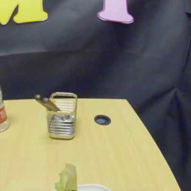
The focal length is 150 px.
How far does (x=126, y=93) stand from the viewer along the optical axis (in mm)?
821

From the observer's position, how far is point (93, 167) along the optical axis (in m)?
0.314

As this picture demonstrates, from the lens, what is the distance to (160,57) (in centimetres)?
72.5

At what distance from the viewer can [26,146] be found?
343mm

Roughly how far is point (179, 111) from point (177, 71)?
0.839ft

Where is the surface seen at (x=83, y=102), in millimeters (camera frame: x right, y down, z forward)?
(-46, 31, 615)

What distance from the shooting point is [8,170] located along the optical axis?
0.258 meters

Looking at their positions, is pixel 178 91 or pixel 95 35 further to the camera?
pixel 178 91

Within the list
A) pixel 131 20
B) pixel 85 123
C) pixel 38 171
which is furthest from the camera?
pixel 131 20

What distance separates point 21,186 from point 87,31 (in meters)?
0.685

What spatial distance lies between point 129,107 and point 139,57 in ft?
1.006

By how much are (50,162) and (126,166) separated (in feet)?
0.619

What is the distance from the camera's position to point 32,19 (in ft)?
1.778

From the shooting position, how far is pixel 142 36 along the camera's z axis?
66.9 cm

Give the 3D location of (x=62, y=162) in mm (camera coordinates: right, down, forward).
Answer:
(-75, 178, 313)

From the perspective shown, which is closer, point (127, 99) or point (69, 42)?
point (69, 42)

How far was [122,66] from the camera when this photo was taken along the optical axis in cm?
74.6
